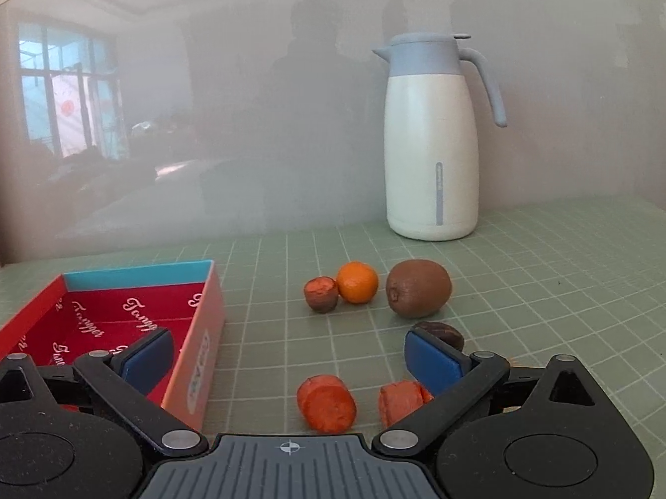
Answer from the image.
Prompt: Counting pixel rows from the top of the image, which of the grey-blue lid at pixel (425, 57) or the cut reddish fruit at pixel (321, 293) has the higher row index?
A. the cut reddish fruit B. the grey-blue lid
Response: A.

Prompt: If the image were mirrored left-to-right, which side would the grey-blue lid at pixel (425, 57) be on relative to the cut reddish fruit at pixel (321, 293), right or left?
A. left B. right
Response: A.

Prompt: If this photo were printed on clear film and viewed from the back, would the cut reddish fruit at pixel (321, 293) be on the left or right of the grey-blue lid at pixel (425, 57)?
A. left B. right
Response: B.

